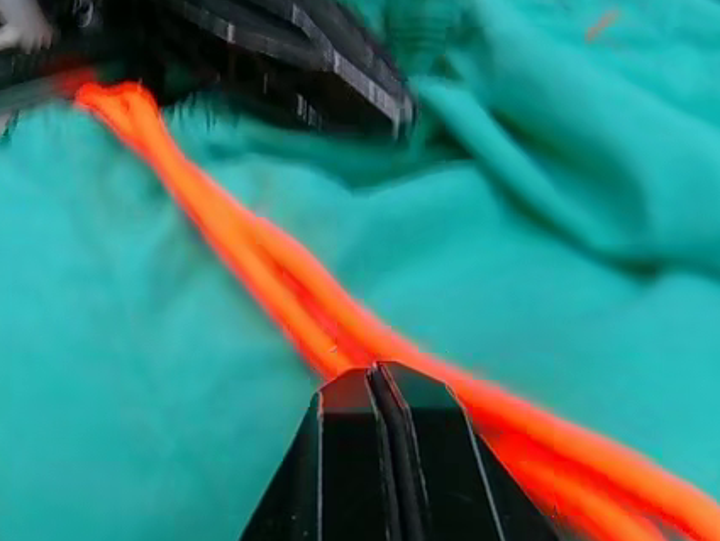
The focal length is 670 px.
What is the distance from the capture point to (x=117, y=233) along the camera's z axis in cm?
13.1

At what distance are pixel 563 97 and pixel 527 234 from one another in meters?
0.03

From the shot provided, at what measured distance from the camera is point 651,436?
3.66 inches

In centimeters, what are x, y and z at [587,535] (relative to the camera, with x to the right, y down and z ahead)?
(3.0, 3.5, 8.6)

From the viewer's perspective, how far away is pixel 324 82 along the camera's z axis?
146 mm

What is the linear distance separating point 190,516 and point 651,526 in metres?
0.06

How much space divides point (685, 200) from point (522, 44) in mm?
49

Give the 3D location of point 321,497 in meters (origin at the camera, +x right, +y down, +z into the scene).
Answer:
(-0.004, 0.022, 0.063)

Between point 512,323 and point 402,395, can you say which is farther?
point 512,323

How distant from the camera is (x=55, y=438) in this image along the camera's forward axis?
10.1 centimetres

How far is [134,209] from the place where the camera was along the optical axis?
0.444 ft

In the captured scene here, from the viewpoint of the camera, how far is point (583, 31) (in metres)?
0.17

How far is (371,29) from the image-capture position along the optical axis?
155 millimetres

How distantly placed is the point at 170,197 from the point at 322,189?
0.03 meters

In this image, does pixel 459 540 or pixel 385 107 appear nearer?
pixel 459 540

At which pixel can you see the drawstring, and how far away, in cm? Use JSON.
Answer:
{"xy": [302, 299], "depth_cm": 11.9}

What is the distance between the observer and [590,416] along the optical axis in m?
0.10

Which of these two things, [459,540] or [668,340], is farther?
[668,340]
